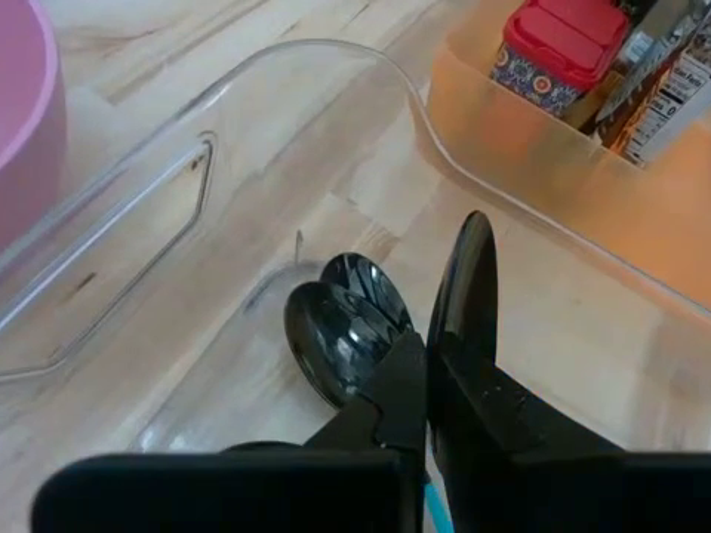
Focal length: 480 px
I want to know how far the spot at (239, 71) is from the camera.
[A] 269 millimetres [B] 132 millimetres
A
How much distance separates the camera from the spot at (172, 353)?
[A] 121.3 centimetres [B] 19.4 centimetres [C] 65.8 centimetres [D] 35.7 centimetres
B
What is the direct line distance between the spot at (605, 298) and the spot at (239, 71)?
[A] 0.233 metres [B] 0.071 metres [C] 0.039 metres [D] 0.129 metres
A
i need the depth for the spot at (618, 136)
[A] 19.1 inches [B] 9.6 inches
B
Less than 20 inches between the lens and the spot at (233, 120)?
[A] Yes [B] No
A
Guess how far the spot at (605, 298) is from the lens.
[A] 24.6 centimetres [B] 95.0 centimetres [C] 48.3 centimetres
A
